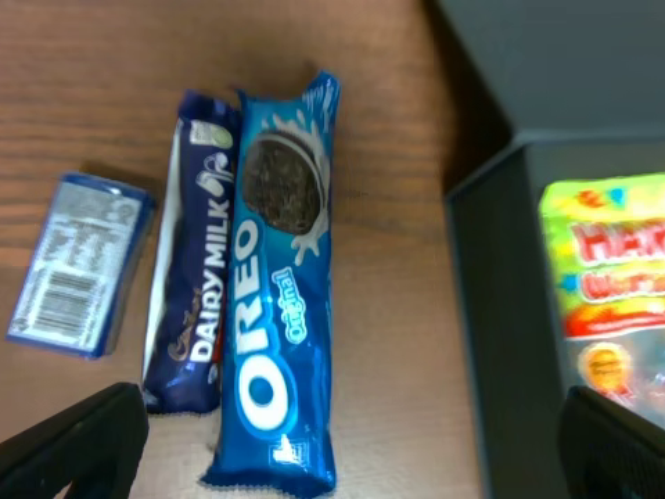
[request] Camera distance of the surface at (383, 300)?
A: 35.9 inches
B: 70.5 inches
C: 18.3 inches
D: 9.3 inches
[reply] D
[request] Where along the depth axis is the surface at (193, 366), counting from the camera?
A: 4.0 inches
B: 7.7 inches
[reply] B
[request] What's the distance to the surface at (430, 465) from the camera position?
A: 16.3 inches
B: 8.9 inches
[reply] B
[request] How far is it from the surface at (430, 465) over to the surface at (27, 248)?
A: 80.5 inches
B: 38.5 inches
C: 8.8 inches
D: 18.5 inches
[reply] C
